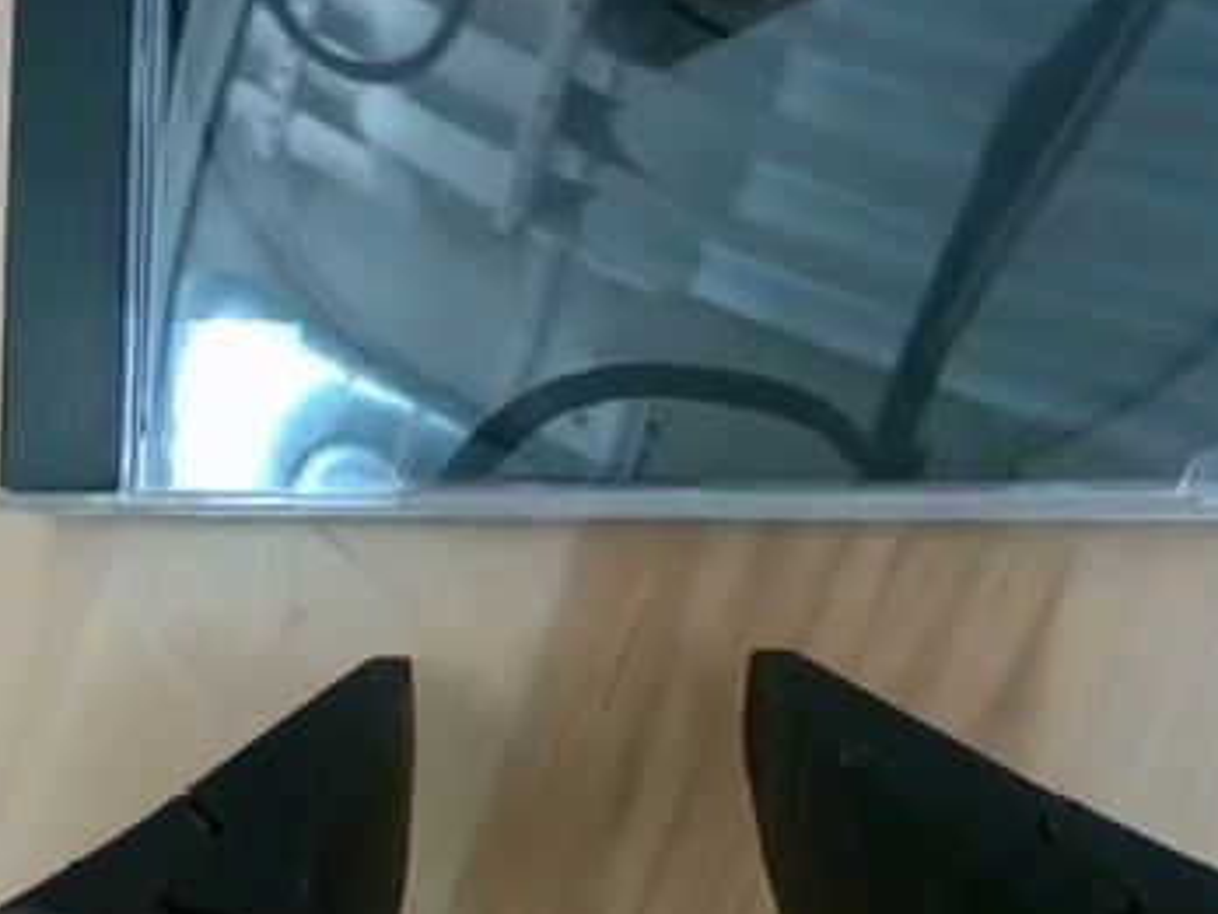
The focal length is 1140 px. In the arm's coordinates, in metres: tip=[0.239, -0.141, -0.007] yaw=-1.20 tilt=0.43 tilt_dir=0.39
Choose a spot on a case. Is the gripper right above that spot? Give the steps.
Case: pixel (596, 190)
Going straight down, the gripper lands at: (581, 699)
Gap right in the image ≈ 0.002 m
Gap up in the image ≈ 0.055 m
Image right, in the arm's axes = (cos(yaw), sin(yaw)) = (cos(-1.20), sin(-1.20)) = (0.362, -0.932)
Image up, in the arm's axes = (-sin(yaw), cos(yaw)) = (0.932, 0.362)
Move = gap right × image right + gap up × image up = 0.002 × (0.362, -0.932) + 0.055 × (0.932, 0.362) = (0.052, 0.018) m
Target = tip + move = (0.239, -0.141) + (0.052, 0.018) = (0.291, -0.123) m
Distance to move = √(0.052² + 0.018²) = 0.055 m
Lined up (within 0.02 m)? 0.055 ≥ 0.02, so no
